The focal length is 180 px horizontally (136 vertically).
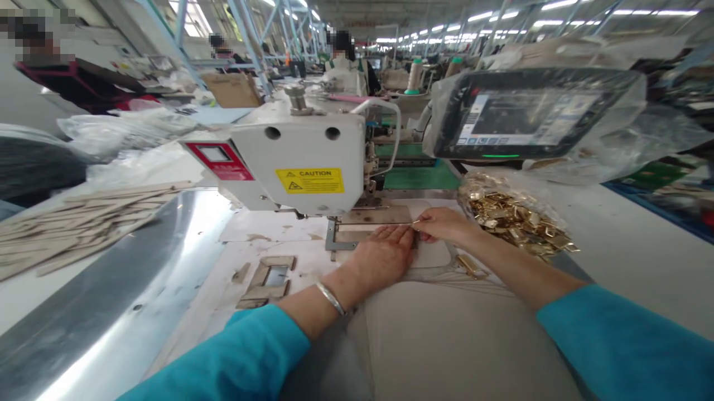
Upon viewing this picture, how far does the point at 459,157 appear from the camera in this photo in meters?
0.291

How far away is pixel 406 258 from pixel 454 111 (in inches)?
11.03

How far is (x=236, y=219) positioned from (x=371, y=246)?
11.36 inches

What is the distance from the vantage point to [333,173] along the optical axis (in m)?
0.174

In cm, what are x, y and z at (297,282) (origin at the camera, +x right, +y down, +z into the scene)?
(-9.4, 16.1, 26.7)

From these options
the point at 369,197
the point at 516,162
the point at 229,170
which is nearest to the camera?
the point at 229,170

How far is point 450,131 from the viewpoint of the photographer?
0.845 ft

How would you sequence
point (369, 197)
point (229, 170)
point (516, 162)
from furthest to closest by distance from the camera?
1. point (516, 162)
2. point (369, 197)
3. point (229, 170)

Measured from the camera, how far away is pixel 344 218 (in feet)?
1.176

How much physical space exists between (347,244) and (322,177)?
0.191 metres

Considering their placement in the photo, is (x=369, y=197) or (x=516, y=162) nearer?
(x=369, y=197)

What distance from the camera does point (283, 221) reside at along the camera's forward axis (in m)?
0.360

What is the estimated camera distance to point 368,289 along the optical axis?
0.219 metres

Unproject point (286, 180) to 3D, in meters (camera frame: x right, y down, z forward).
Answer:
(-0.075, -0.030, 0.179)

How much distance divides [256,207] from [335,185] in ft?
0.399

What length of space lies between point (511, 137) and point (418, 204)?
21.6 centimetres

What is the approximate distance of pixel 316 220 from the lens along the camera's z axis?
1.193 feet

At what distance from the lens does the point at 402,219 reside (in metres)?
0.361

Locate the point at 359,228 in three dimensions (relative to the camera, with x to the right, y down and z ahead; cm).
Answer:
(-0.2, 6.7, 34.6)

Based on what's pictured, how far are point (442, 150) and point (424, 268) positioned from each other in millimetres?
253

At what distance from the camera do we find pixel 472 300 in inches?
9.27
